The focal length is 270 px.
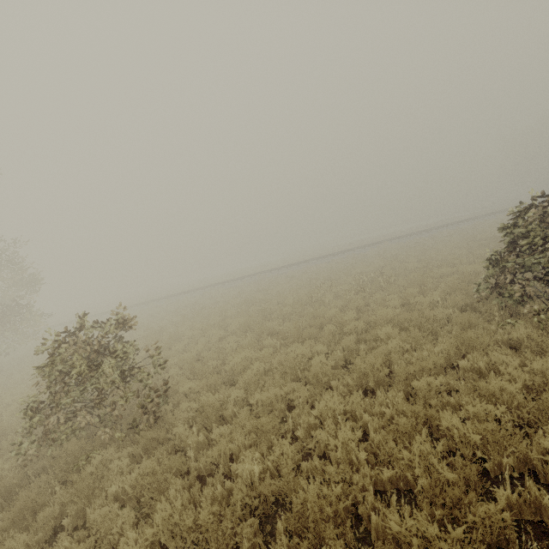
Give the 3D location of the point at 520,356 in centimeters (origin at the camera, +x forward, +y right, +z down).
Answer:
(562, 503, 168)

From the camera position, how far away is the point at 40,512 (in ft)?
14.1

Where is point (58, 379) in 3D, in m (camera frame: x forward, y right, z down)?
(6.04, -4.75, 2.31)

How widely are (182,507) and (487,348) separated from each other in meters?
6.59

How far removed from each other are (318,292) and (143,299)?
3292 cm

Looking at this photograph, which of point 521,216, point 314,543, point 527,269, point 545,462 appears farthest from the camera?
point 527,269

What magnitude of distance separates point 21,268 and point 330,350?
21674 millimetres

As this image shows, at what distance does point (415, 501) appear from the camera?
3518mm

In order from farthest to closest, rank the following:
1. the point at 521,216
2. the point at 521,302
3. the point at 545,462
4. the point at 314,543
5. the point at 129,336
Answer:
the point at 129,336 > the point at 521,302 > the point at 521,216 > the point at 545,462 > the point at 314,543

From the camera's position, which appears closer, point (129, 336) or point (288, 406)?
point (288, 406)

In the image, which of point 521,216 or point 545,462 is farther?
point 521,216

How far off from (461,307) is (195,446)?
8.66 meters

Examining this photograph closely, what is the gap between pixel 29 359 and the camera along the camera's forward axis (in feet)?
56.4

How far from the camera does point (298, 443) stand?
487 centimetres

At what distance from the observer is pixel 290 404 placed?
20.4 feet

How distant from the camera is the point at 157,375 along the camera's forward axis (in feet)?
29.8

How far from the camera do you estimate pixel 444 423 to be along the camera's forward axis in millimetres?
3896

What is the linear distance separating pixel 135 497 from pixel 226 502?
5.83 feet

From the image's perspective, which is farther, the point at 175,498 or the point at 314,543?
the point at 175,498

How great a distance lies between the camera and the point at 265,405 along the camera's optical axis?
6.09 metres

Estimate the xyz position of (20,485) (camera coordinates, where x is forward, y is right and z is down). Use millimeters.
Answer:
(5562, -5154, 4285)
